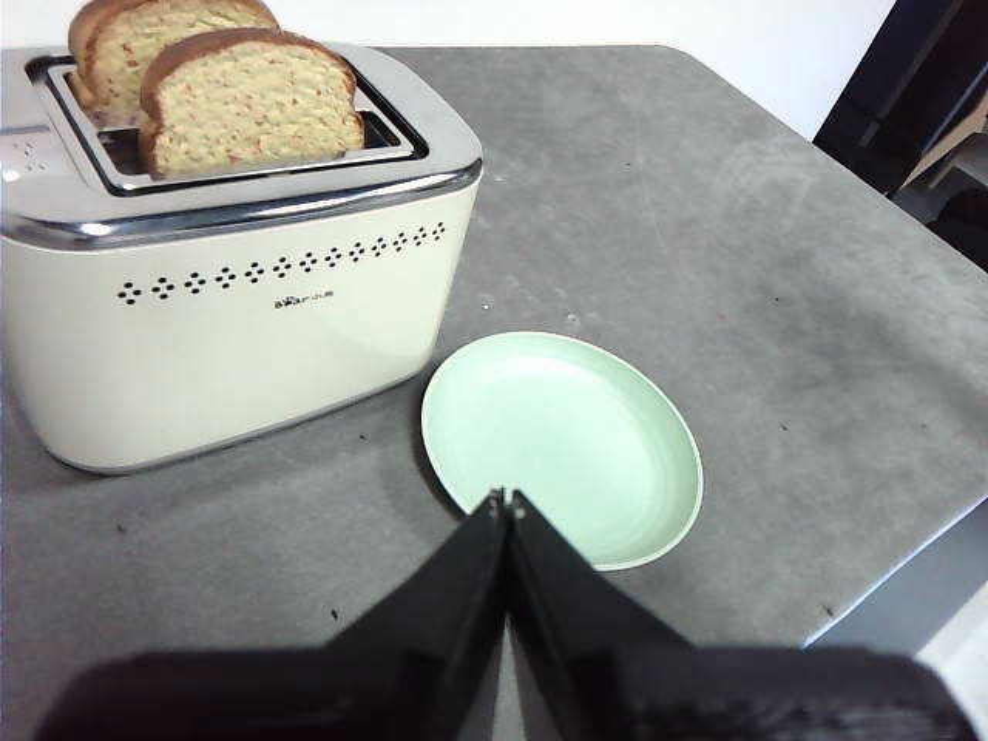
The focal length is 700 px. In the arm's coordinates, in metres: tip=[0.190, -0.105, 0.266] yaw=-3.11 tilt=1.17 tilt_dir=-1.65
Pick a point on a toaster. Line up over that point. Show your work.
Toaster: at (233, 309)
Spot straight below the gripper: below the image
Gap right in the image ≈ -0.101 m
Gap up in the image ≈ 0.189 m
Image right, in the arm's axes = (cos(yaw), sin(yaw)) = (cos(-3.11), sin(-3.11)) = (-1.000, -0.032)
Image up, in the arm's axes = (-sin(yaw), cos(yaw)) = (0.032, -1.000)
Move = gap right · image right + gap up · image up = -0.101 · (-1.000, -0.032) + 0.189 · (0.032, -1.000) = (0.107, -0.186) m
Goal = tip + move = (0.190, -0.105) + (0.107, -0.186) = (0.297, -0.291) m
Length of the move = √(0.107² + (-0.186)²) = 0.215 m
Lined up before the move (within 0.02 m)? 0.215 ≥ 0.02, so no
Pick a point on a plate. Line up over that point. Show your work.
Plate: at (564, 440)
Spot straight below the gripper: below the image
Gap right in the image ≈ 0.111 m
Gap up in the image ≈ 0.252 m
Image right, in the arm's axes = (cos(yaw), sin(yaw)) = (cos(-3.11), sin(-3.11)) = (-1.000, -0.032)
Image up, in the arm's axes = (-sin(yaw), cos(yaw)) = (0.032, -1.000)
Move = gap right · image right + gap up · image up = 0.111 · (-1.000, -0.032) + 0.252 · (0.032, -1.000) = (-0.103, -0.256) m
Goal = tip + move = (0.190, -0.105) + (-0.103, -0.256) = (0.087, -0.361) m
Length of the move = √((-0.103)² + (-0.256)²) = 0.276 m
Lined up before the move (within 0.02 m)? 0.276 ≥ 0.02, so no
